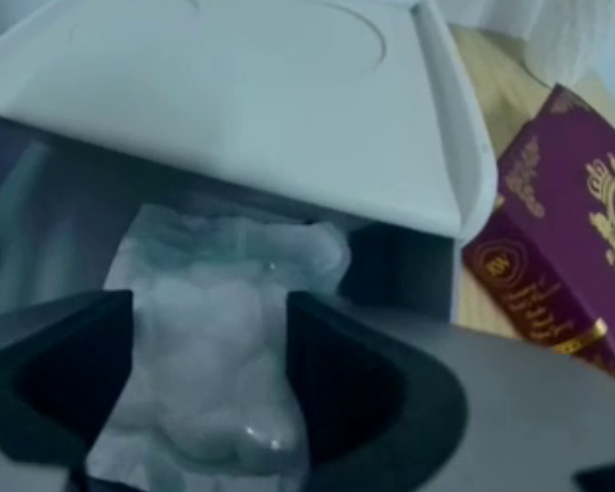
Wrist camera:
### Please tell me the depth of the lid at (x=211, y=85) as seen from the camera. Answer in millimetres.
101

### Tell me how far into the scene the spot at (x=85, y=170) sits, measured from the camera. Answer in millimetres.
139

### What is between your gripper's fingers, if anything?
A pale, translucent, lumpy plastic-looking packet

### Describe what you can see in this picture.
Two dark gripper fingers are on either side of a pale, lumpy plastic-looking packet in an open container with a white lid, with a purple and gold box on a light wooden surface to the right.

### Which is nearer to us in this shot, the spot at (x=314, y=390) or the spot at (x=245, y=12)?
spot at (x=314, y=390)

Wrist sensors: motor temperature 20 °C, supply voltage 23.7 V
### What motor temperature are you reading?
20 °C

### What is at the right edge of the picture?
A purple box with gold decoration

